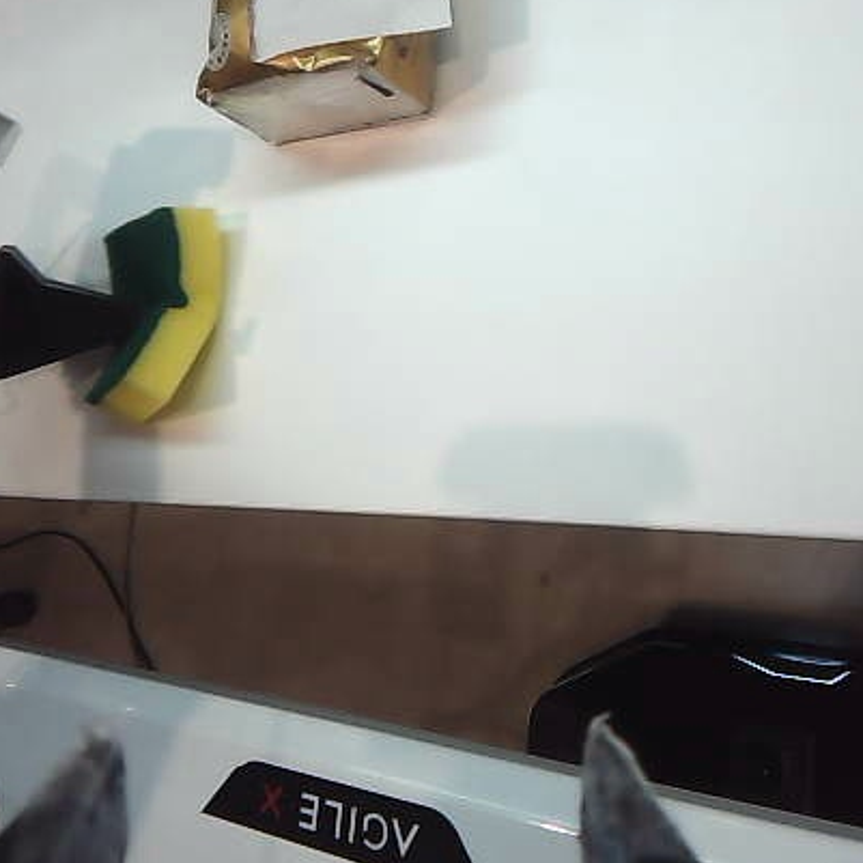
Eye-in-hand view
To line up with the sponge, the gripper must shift left.
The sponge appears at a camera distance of 19.4 in.
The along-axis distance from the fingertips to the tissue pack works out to 13.7 in.
